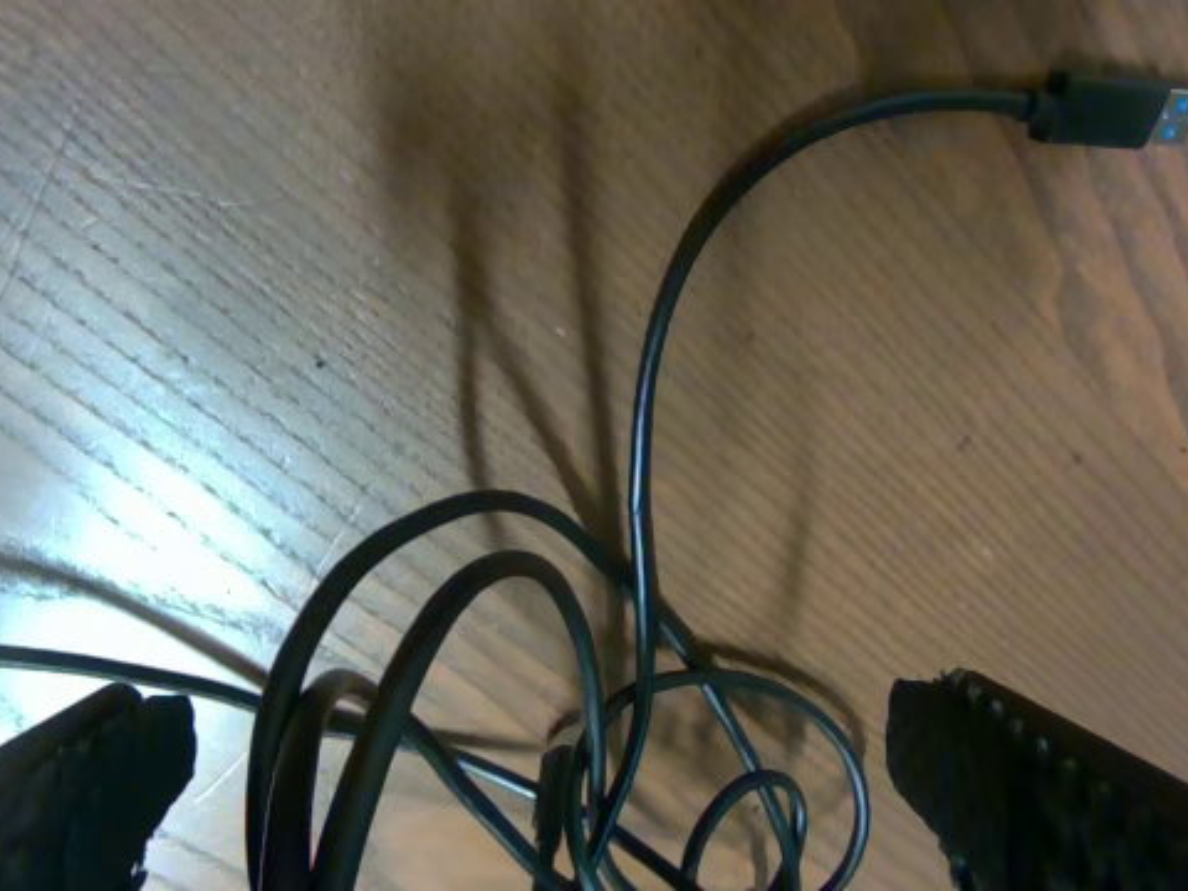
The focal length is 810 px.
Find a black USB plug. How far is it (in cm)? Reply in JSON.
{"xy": [1112, 112], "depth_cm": 18.6}
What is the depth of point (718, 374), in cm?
19.4
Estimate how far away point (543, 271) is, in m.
0.18
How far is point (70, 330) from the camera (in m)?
0.16
